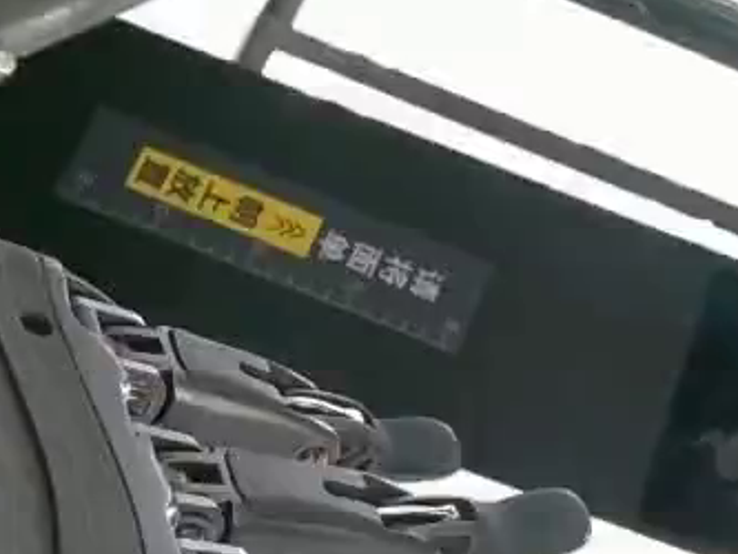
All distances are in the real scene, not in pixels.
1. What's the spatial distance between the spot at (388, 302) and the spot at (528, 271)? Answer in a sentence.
The actual distance between the spot at (388, 302) and the spot at (528, 271) is close to 2.8 inches.
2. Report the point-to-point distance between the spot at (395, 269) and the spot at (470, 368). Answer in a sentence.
distance from the spot at (395, 269) to the spot at (470, 368) is roughly 2.5 inches
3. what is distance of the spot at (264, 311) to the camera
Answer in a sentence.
Measured from the camera, the spot at (264, 311) is 19.2 inches away.
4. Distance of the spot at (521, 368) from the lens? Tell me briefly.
The scene depth at the spot at (521, 368) is 18.7 inches.
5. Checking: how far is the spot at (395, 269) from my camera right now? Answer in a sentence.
Relative to the camera, the spot at (395, 269) sits at a depth of 19.3 inches.
